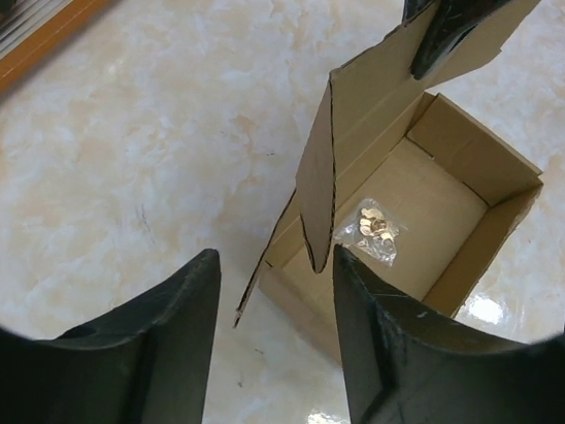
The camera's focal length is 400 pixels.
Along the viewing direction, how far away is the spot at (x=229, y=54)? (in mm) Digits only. 366
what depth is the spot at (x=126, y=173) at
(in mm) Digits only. 317
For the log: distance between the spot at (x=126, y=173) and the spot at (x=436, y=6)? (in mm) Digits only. 264
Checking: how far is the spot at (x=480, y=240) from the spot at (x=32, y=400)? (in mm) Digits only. 293
